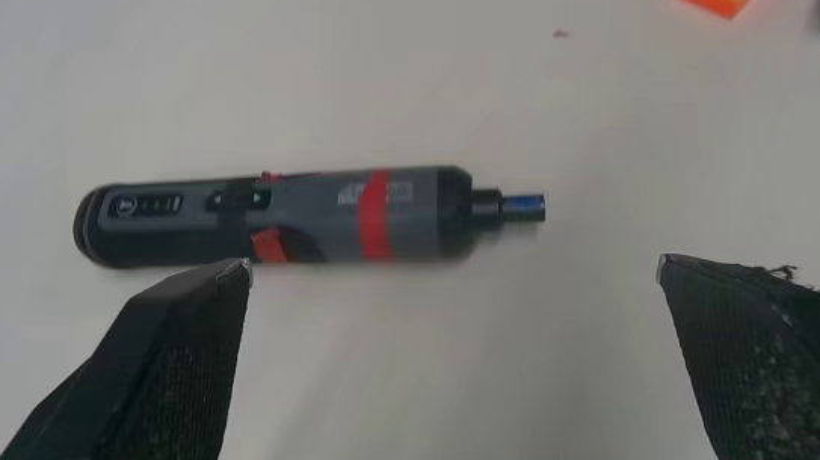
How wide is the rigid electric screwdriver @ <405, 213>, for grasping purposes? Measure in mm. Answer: The span of the rigid electric screwdriver @ <405, 213> from edge to edge is 31 mm.
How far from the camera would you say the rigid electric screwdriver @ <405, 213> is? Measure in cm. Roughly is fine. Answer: The rigid electric screwdriver @ <405, 213> is at a depth of 20 cm.
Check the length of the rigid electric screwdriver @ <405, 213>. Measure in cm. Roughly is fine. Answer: Measured end to end, the rigid electric screwdriver @ <405, 213> is approximately 18 cm.
